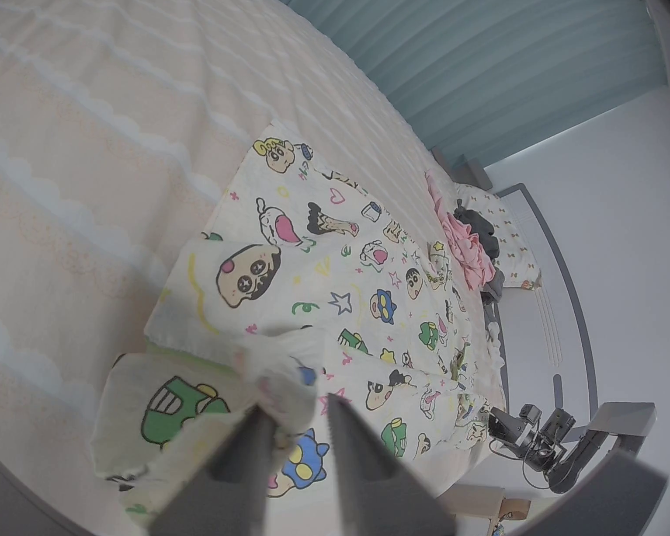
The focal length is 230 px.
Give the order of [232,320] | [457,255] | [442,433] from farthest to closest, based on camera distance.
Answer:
[457,255], [442,433], [232,320]

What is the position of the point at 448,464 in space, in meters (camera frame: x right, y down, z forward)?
(0.208, 0.328, 0.290)

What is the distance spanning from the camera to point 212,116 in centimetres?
16.3

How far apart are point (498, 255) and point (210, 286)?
102.3cm

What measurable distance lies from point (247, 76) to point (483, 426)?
67.3 cm

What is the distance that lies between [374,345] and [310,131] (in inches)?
10.99

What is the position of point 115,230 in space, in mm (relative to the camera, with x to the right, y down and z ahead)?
(-120, -23, 89)

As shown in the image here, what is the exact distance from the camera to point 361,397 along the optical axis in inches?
6.43

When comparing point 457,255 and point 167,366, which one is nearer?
point 167,366

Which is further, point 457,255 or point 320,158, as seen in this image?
point 457,255

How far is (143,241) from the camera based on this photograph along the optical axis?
10.0cm

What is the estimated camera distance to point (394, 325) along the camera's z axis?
0.269 meters

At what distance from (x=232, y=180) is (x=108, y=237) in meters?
0.099

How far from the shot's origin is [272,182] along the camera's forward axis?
0.190 metres

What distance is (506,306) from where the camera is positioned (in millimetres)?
1085

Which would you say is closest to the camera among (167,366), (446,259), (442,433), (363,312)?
(167,366)

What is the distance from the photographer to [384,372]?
18.8cm

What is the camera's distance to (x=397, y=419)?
19.2 centimetres

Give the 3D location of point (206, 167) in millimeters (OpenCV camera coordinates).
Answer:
(-94, -77, 145)

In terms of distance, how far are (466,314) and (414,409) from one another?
1.044ft

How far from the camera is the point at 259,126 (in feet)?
0.671

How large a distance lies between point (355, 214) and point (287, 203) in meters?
0.096

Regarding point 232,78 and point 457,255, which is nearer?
point 232,78
